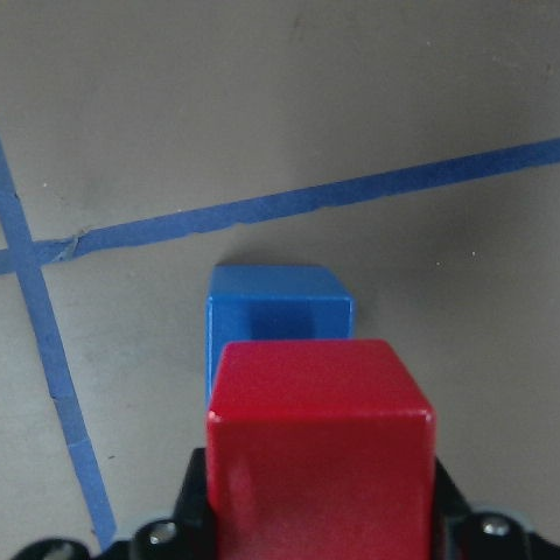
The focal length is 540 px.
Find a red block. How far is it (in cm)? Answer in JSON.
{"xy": [320, 449], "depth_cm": 12.6}
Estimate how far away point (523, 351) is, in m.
0.242
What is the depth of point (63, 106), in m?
0.206
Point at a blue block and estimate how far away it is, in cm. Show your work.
Position in the image: (279, 306)
Edges: (204, 336), (351, 336)
Size in pixels = 351 - 204 = 147 px
True size ≈ 4.9 cm
Distance from the camera = focal length * true size / size in pixels = 540 * 4.9 / 147 = 18.0 cm
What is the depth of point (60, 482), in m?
0.242
